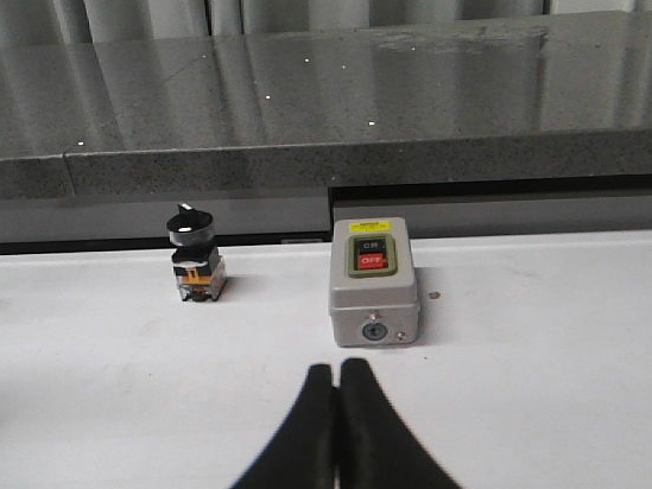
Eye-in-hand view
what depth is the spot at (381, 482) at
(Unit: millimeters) Its depth is about 72 mm.
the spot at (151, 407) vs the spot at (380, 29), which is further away It's the spot at (380, 29).
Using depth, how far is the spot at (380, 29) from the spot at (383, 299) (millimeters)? Somewhere around 726 mm.
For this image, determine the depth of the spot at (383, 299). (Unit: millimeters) I'd say 372 mm.
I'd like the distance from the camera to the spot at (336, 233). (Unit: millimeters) 437 mm, roughly.
